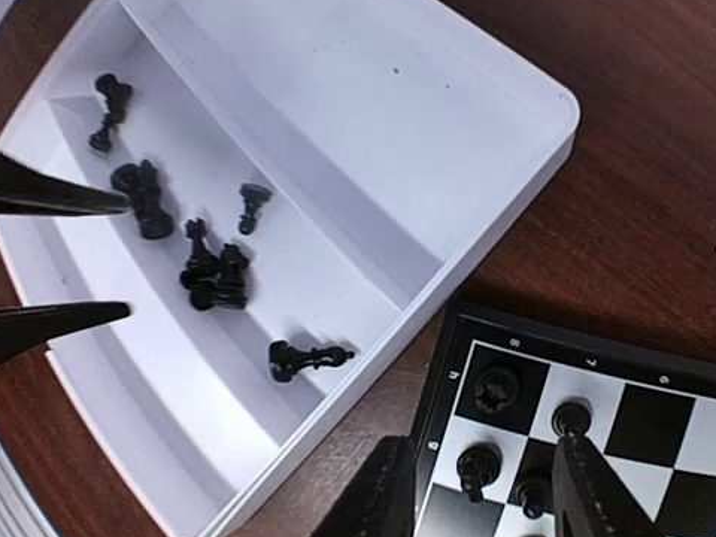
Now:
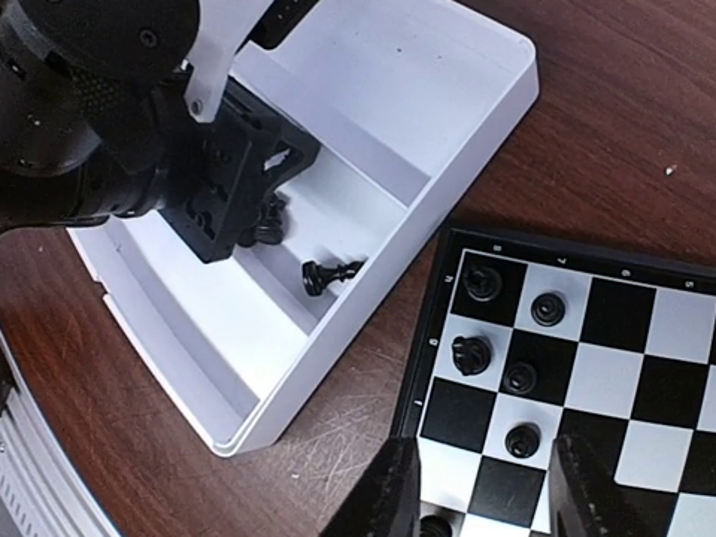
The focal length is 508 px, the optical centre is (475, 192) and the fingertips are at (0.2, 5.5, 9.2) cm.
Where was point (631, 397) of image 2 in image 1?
[654, 513]
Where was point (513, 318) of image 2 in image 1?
[529, 426]
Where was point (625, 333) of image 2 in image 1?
[656, 446]
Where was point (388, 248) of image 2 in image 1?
[386, 347]
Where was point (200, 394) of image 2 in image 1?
[162, 474]
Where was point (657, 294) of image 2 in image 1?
[695, 404]
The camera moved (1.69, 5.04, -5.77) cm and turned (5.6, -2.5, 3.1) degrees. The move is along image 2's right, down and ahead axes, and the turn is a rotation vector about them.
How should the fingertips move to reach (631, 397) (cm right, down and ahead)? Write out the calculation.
In image 1: (654, 513)
Lens distortion: too large to triangulate
Estimated depth ≈ 21.3 cm
Right of the camera ≈ 7.2 cm
Down from the camera ≈ 9.5 cm
From the fingertips = (right, down, depth) - fingertips = (7.2, 9.5, 21.3) - (0.2, 5.5, 9.2) = (7.0, 4.0, 12.1) cm
Between the fingers? no
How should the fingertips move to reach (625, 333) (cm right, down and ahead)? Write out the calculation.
In image 1: (656, 446)
Lens distortion: too large to triangulate
Estimated depth ≈ 22.3 cm
Right of the camera ≈ 7.0 cm
Down from the camera ≈ 6.6 cm
From the fingertips = (right, down, depth) - fingertips = (7.0, 6.6, 22.3) - (0.2, 5.5, 9.2) = (6.8, 1.1, 13.1) cm
Between the fingers? no
